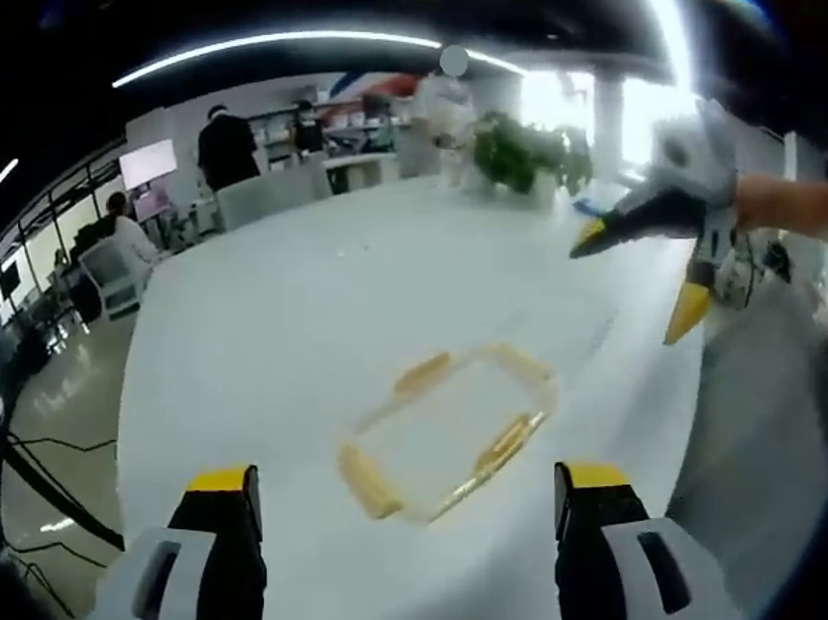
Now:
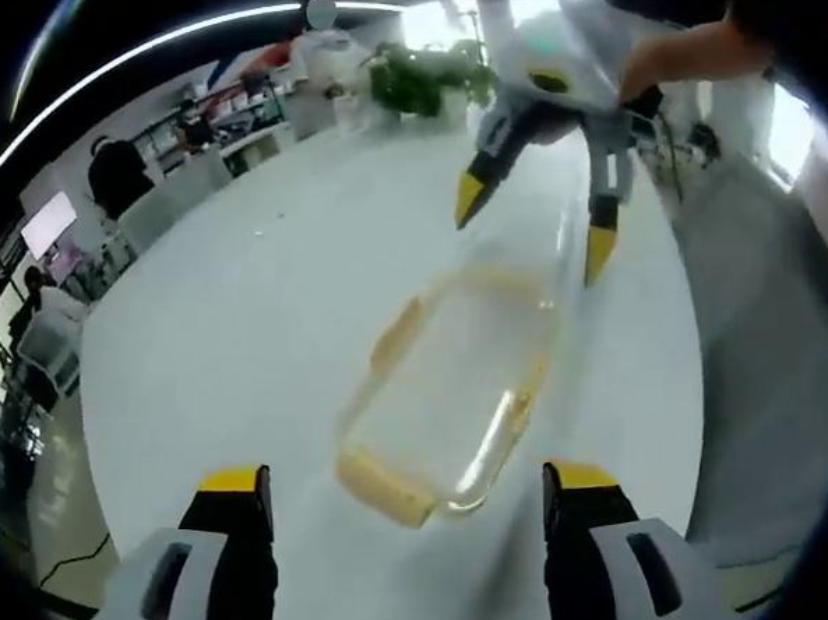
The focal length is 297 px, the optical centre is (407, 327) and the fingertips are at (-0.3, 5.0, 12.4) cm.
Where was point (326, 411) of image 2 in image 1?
[346, 414]
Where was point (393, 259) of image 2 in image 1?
[446, 315]
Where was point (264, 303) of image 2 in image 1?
[327, 315]
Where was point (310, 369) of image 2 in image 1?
[346, 379]
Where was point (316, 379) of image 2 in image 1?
[347, 388]
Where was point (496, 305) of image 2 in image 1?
[513, 379]
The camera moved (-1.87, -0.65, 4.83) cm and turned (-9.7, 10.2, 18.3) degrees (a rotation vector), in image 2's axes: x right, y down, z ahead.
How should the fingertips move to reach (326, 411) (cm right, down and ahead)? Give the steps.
In image 1: (346, 414)
Lens distortion: small
Without the rotation = (346, 414) rotated by (9.7, -10.2, -18.3) degrees = (316, 388)
Shift in y = 388 - 411 = -23 px
Pixels from centre = 388 - 327 = 61 px
Depth = (focal length * move down - pixels from centre * move ahead) / shift = (297 * (-0.65) - 61 * 4.83) / (-23) = (-193.05 - 294.63) / (-23) = -487.68 / (-23) = 21.2 cm
Right of the camera ~ -6.1 cm
Down from the camera ~ 6.3 cm
Offset = (right, down, depth) - fingertips = (-6.1, 6.3, 21.2) - (-0.3, 5.0, 12.4) = (-5.8, 1.3, 8.8) cm
If I closed now, would that point be between the fingertips? no
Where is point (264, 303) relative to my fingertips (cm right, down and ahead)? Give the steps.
In image 1: (327, 315)
Lens distortion: small
Without the rotation = (327, 315) rotated by (9.7, -10.2, -18.3) degrees = (258, 299)
Shift in x = 258 - 264 = -6 px, too small to triangulate
Estimated depth ~ 29.7 cm
Right of the camera ~ -15.5 cm
Down from the camera ~ -2.6 cm
Offset = (right, down, depth) - fingertips = (-15.5, -2.6, 29.7) - (-0.3, 5.0, 12.4) = (-15.2, -7.6, 17.3) cm
If I closed now, would that point be between the fingertips? no
